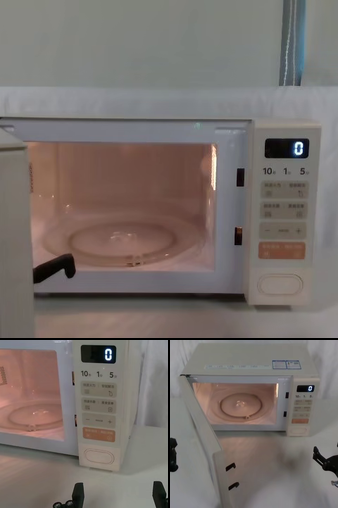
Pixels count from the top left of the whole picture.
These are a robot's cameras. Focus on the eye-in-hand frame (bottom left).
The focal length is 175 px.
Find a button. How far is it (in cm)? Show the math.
Position in the image: (97, 456)
Edges: (83, 454), (113, 458)
Size in pixels = sqrt((113 - 83)**2 + (458 - 454)**2) = 30 px
Actual size ~ 5.7 cm
Distance = focal length * actual size / size in pixels = 175 * 5.7 / 30 = 33.2 cm
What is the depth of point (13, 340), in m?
0.268
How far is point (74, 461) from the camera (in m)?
0.376
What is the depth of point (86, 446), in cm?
32.2
